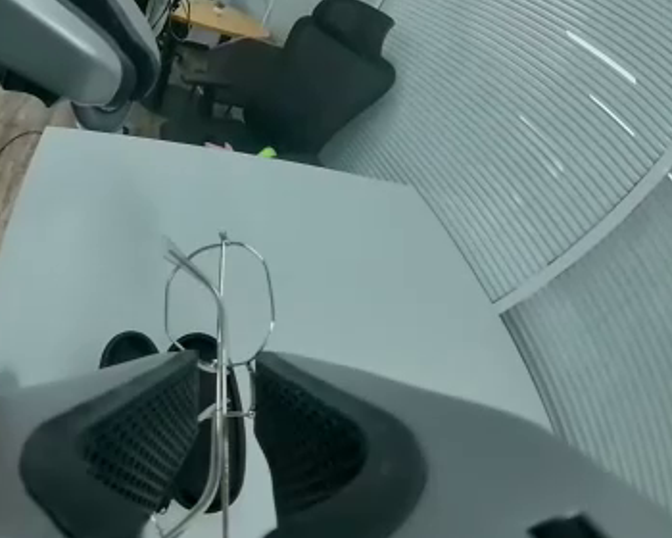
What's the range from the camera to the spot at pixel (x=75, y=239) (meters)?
Around 0.253 meters.
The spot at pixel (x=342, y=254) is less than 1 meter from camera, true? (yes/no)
Yes
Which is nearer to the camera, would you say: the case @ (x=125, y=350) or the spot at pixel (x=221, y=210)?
Closer: the case @ (x=125, y=350)
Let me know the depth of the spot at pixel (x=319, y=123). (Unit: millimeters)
The spot at pixel (x=319, y=123) sits about 992 millimeters away.
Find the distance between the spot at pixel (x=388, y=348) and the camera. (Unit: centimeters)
Maybe 48.6 centimeters.
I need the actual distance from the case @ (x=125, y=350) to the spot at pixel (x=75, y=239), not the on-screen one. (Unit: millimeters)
Estimated: 160 millimeters.
